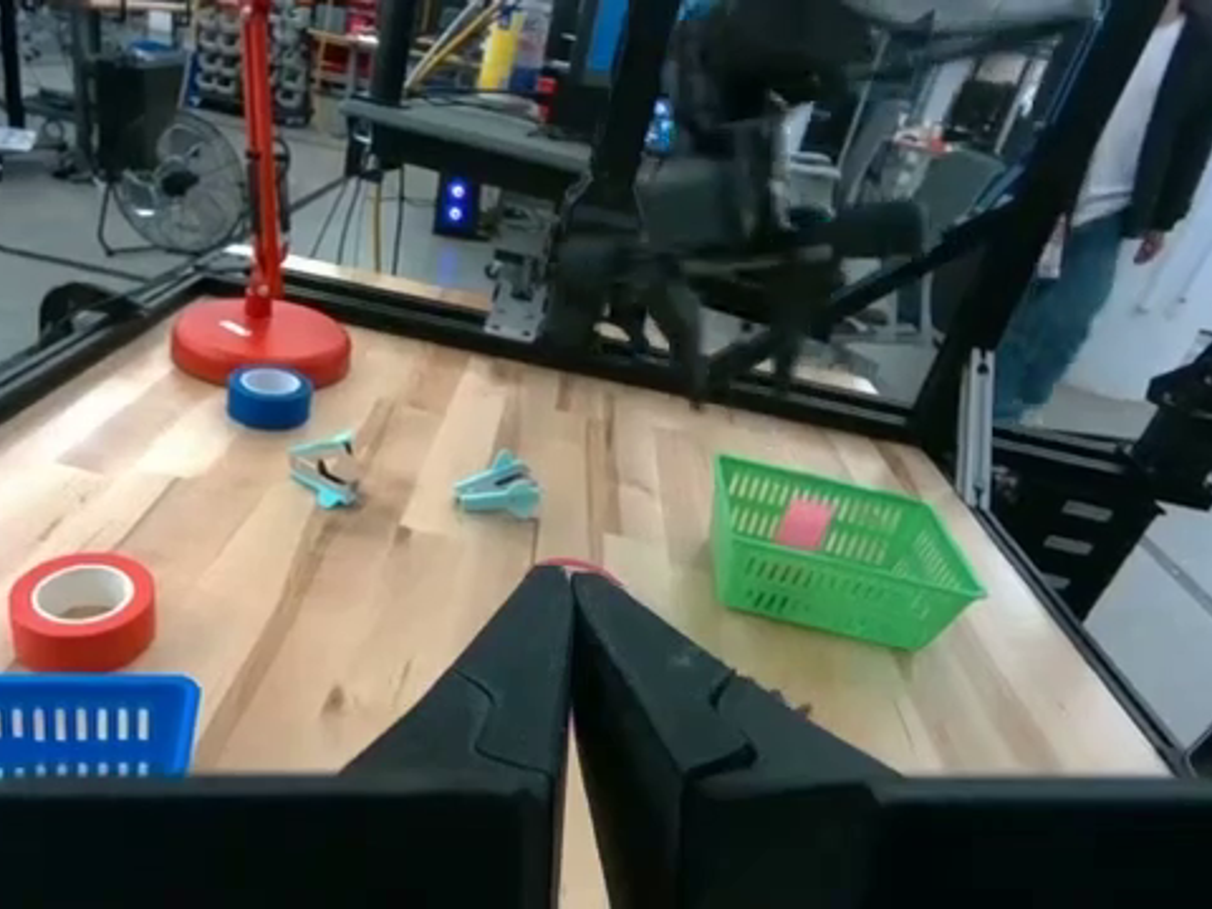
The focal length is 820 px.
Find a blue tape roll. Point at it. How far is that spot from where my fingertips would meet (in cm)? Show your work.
Where the fingertips would meet: pixel (570, 608), depth: about 11.0 cm
Blue tape roll: pixel (271, 392), depth: about 61.3 cm
Ahead = object depth - fingertip depth = 61.3 - 11.0 = 50.3 cm
Right of the fingertips: about -17.7 cm
Down from the fingertips: about -7.3 cm
Straight-line distance = sqrt(ahead^2 + right^2 + down^2) = sqrt(50.3^2 + (-17.7)^2 + (-7.3)^2) = 53.8 cm
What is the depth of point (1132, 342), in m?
4.104
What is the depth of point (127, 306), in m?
0.708
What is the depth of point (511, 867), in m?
0.037
